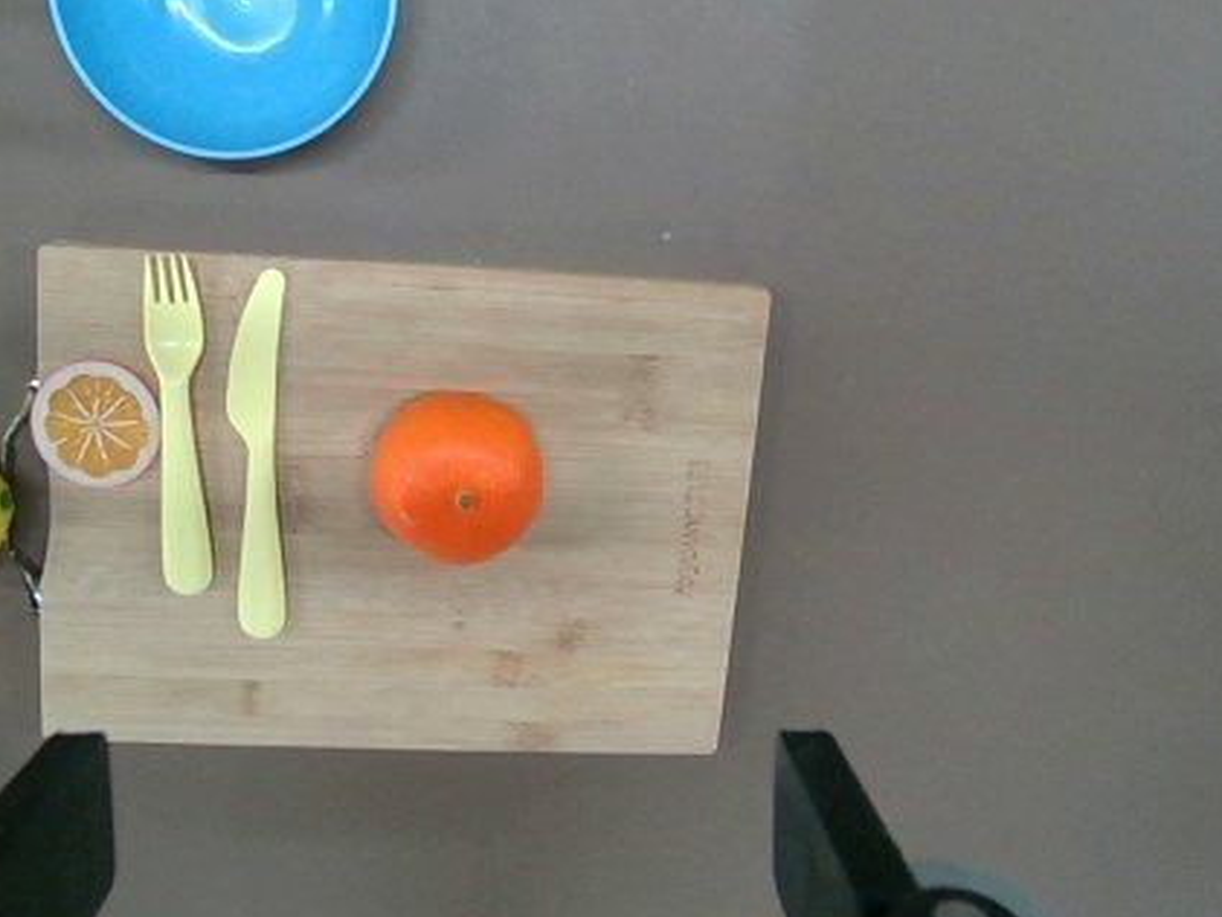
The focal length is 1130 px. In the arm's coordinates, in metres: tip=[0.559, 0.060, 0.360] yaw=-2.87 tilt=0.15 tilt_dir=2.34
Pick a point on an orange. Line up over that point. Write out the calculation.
Orange: at (454, 477)
Spot straight below the gripper: (437, 298)
Error right in the image ≈ 0.005 m
Error up in the image ≈ -0.065 m
Image right, in the arm's axes = (cos(yaw), sin(yaw)) = (cos(-2.87), sin(-2.87)) = (-0.963, -0.268)
Image up, in the arm's axes = (-sin(yaw), cos(yaw)) = (0.268, -0.963)
Move = error right × image right + error up × image up = 0.005 × (-0.963, -0.268) + (-0.065) × (0.268, -0.963) = (-0.022, 0.061) m
New position = tip + move = (0.559, 0.060) + (-0.022, 0.061) = (0.537, 0.121) m
Length of the move = √((-0.022)² + 0.061²) = 0.065 m
Already lined up (within 0.02 m)? 0.065 ≥ 0.02, so no
